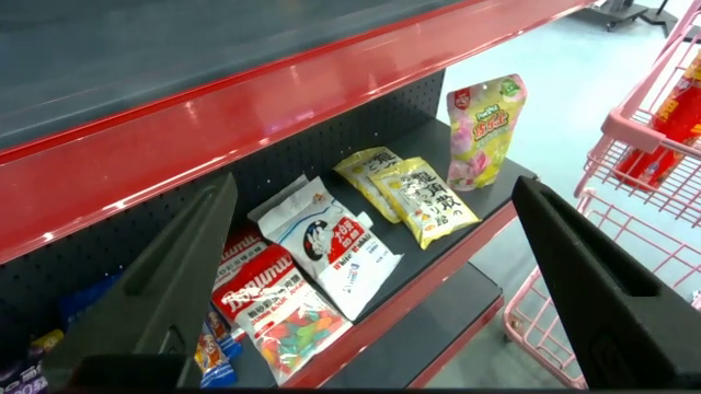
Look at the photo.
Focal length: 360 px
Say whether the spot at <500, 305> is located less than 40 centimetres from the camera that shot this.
No.
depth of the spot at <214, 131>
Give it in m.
The spot at <214, 131> sits about 0.191 metres away.
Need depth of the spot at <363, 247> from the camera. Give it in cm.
Maybe 57.0 centimetres.
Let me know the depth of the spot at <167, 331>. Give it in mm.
About 79 millimetres from the camera.
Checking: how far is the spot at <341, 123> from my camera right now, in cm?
Around 69.6 centimetres.
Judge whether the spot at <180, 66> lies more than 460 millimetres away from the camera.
No.
